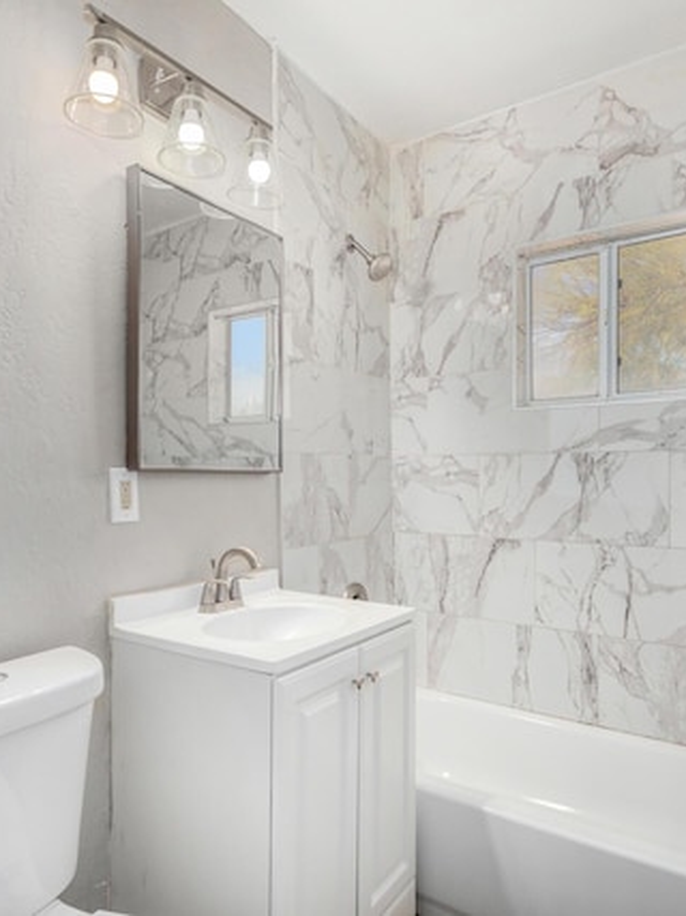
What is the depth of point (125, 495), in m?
1.556
